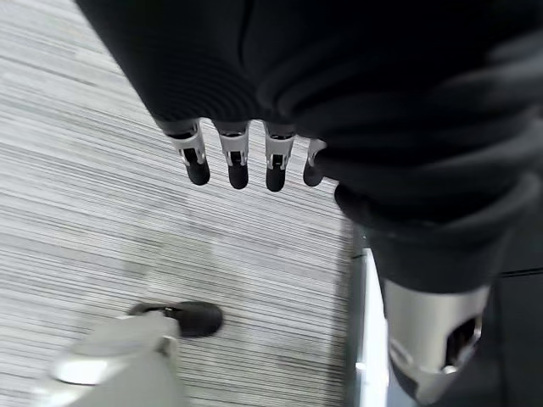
<question>Distance of the point at (465,356) from the lens?
(a) 14 mm (b) 141 mm (c) 65 mm (d) 30 mm</question>
<answer>(c)</answer>
<question>How far does the camera sit from the point at (306,377)?
(a) 1177 mm (b) 802 mm (c) 1728 mm (d) 546 mm</question>
<answer>(d)</answer>
<question>Depth to the point at (134,298), please.
(a) 498 mm (b) 312 mm</question>
<answer>(a)</answer>
